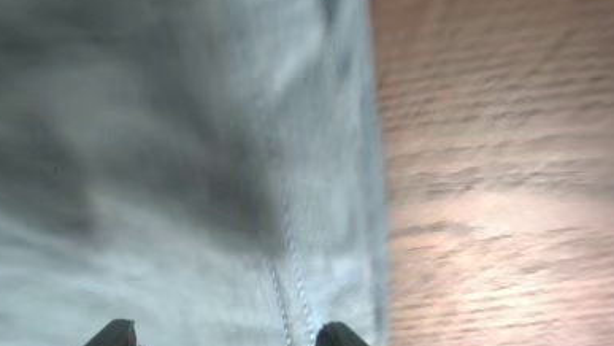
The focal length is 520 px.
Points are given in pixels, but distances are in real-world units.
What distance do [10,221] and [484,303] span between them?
0.112 m

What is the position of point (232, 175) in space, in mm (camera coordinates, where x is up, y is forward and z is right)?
(0, 107, -16)

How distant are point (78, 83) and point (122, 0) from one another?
19 millimetres

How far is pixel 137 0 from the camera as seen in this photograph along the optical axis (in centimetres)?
8.9

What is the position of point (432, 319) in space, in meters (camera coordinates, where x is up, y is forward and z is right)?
(-0.035, 0.131, 0.029)

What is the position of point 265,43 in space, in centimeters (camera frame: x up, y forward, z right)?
(2.4, 9.6, -0.8)

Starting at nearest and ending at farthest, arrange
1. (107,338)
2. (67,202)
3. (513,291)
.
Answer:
(107,338), (67,202), (513,291)

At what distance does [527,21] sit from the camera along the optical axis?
0.099m

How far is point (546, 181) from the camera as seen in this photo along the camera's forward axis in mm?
115

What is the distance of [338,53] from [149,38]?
35mm

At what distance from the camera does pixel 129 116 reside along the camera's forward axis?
99mm

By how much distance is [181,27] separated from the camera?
92mm

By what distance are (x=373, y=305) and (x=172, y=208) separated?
0.053 meters

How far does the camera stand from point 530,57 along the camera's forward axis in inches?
4.02

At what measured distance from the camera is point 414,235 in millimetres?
119

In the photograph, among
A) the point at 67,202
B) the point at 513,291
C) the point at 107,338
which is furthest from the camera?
the point at 513,291

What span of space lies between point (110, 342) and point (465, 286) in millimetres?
83

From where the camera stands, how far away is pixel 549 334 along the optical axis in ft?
0.446

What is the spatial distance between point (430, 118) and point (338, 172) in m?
0.021

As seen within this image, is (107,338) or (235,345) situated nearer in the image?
(107,338)

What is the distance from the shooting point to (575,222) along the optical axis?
0.121 meters

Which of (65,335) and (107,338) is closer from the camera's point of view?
(107,338)

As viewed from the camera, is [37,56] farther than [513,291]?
No
